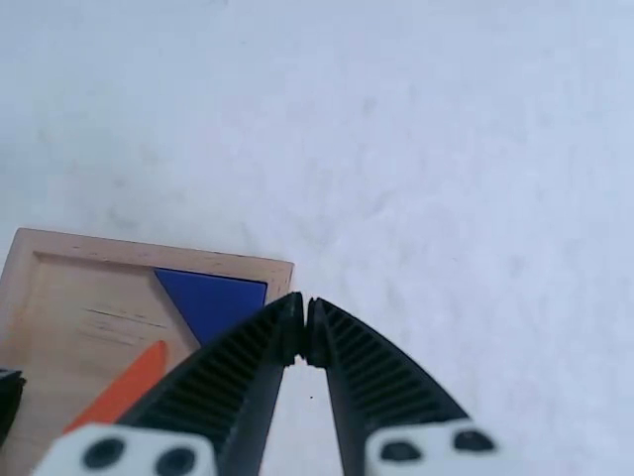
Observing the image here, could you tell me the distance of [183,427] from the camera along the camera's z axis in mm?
80

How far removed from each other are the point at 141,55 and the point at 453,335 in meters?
0.196

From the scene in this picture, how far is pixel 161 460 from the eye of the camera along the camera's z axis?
71mm

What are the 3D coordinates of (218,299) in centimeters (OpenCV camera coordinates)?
(-4.3, 2.5, 17.9)

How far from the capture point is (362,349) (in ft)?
0.345

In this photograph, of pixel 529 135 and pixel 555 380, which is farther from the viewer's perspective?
pixel 529 135

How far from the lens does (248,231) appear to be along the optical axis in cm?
19.5

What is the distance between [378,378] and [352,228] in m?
0.105

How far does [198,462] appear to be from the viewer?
71 mm

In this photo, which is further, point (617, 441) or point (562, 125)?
point (562, 125)

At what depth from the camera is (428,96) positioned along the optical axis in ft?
0.692

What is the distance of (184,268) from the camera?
0.603 feet

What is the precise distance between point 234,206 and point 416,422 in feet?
0.454

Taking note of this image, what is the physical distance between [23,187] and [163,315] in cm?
9.1

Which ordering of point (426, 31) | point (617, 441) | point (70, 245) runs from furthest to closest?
point (426, 31) > point (70, 245) > point (617, 441)

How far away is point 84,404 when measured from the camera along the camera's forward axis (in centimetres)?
17.6

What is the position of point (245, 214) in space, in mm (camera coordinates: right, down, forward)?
(-36, -10, 197)

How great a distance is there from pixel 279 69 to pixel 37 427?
7.26 inches

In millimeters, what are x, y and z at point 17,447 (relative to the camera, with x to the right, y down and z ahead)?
(-120, 81, 171)

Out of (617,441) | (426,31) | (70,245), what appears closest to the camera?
(617,441)

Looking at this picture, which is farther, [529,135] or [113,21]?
[113,21]

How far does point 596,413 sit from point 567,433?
0.015 meters

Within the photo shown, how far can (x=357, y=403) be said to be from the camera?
0.088m
